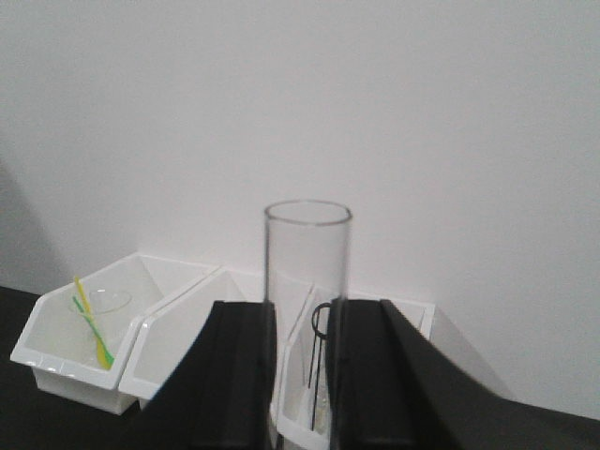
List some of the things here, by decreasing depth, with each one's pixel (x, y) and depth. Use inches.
1. clear plastic cup: [109, 317]; 25.2 in
2. yellow plastic spoon: [104, 357]; 24.7 in
3. white plastic bin: [53, 340]; 23.5 in
4. white plastic bin: [166, 336]; 22.4 in
5. white plastic bin: [292, 411]; 5.0 in

